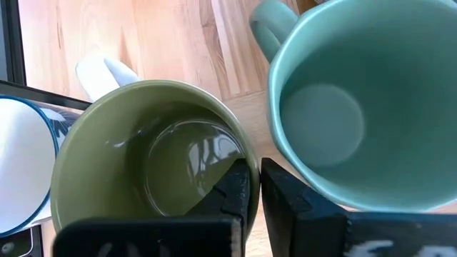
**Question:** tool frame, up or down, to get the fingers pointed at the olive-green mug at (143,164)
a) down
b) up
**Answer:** a

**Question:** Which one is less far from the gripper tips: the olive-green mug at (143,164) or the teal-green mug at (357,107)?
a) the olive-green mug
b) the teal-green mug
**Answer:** a

